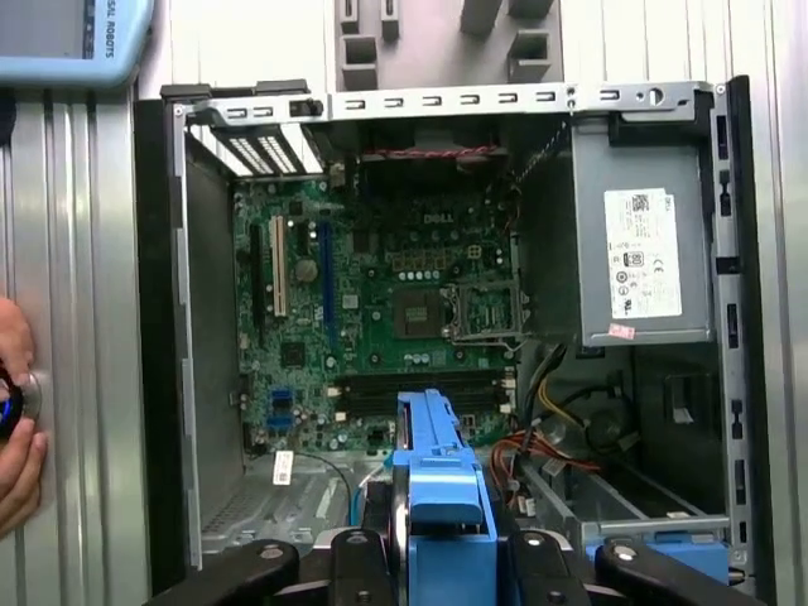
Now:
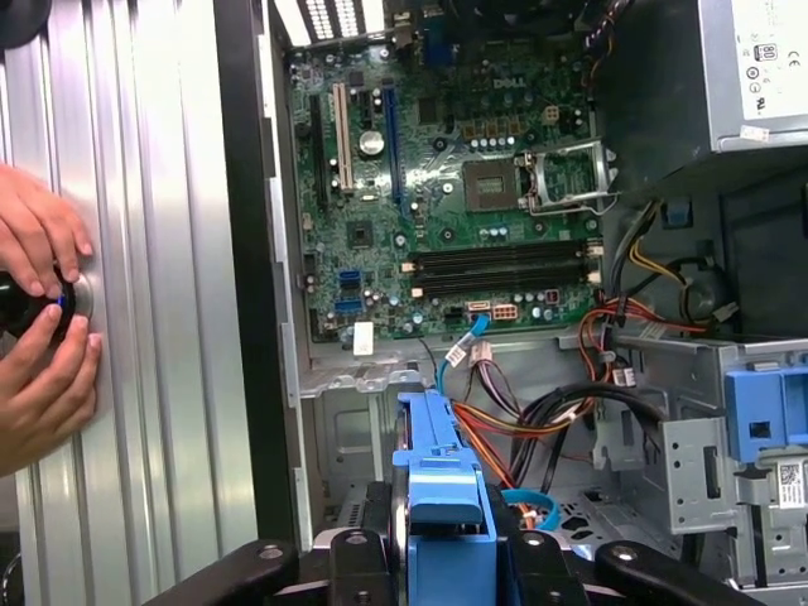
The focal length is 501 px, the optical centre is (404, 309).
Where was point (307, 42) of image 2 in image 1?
[249, 174]
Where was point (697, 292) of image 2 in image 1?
[605, 418]
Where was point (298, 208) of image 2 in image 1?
[237, 328]
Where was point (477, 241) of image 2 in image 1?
[402, 366]
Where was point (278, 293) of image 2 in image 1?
[185, 464]
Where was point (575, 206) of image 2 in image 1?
[492, 340]
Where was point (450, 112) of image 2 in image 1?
[381, 244]
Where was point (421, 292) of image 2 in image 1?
[346, 412]
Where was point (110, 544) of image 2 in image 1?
out of view
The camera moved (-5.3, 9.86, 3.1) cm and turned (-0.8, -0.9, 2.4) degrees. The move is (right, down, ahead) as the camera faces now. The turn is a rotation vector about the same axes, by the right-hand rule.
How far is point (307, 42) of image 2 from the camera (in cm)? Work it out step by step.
Same point in image 1: (249, 174)
Lens distortion: small
Without the rotation = (249, 174) rotated by (0.8, 0.9, -2.4) degrees = (251, 174)
Disparity in y = 174 − 42 = 132 px
Pixels from centre = 174 − 309 = -135 px
Depth = (focal length × move down − pixels from centre × move ahead) / disparity = (501 × 9.86 − (-135) × 3.1) / 132 = (4939.86 − (-418.5)) / 132 = 5358.36 / 132 = 40.6 cm
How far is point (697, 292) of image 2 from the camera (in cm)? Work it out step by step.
Same point in image 1: (605, 418)
Lens distortion: small
Without the rotation = (605, 418) rotated by (0.8, 0.9, -2.4) degrees = (618, 403)
Disparity in y = 403 − 292 = 111 px
Pixels from centre = 403 − 309 = 94 px
Depth = (focal length × move down − pixels from centre × move ahead) / disparity = (501 × 9.86 − 94 × 3.1) / 111 = (4939.86 − 291.4) / 111 = 4648.46 / 111 = 41.9 cm
